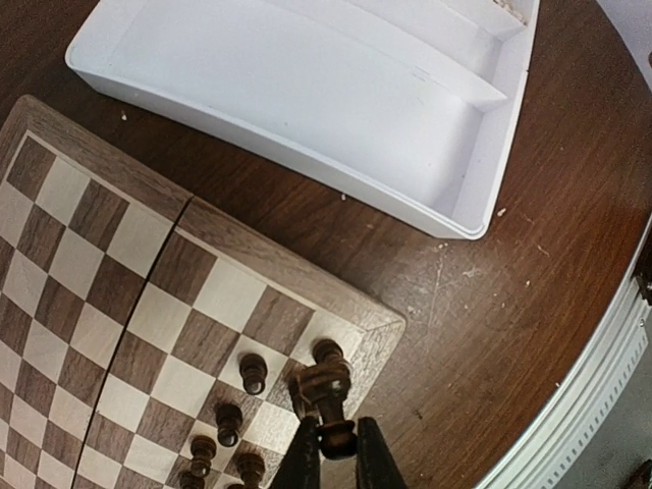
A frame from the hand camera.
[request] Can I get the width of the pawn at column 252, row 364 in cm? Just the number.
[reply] 1.3
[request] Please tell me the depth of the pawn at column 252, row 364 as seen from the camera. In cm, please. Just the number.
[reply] 17.3
